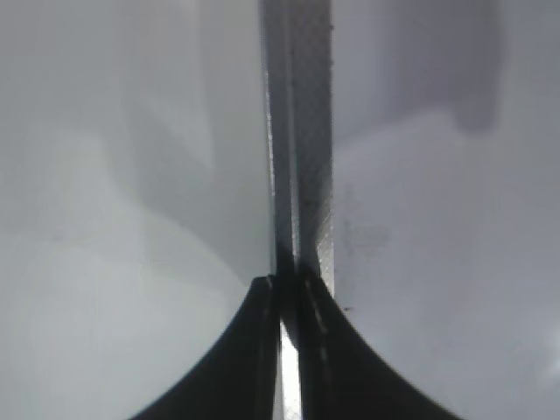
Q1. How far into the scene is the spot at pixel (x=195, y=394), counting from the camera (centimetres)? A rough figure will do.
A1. around 7 centimetres

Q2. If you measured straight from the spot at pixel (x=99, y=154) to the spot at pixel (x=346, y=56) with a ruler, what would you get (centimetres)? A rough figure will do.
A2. around 7 centimetres

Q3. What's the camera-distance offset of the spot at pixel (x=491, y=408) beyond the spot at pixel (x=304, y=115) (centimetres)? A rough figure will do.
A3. around 3 centimetres

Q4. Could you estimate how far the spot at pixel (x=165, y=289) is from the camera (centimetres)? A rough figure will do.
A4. around 13 centimetres

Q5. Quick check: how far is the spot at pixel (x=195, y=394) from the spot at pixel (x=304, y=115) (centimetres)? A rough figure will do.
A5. around 7 centimetres

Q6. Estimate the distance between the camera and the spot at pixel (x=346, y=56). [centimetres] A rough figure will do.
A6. around 11 centimetres

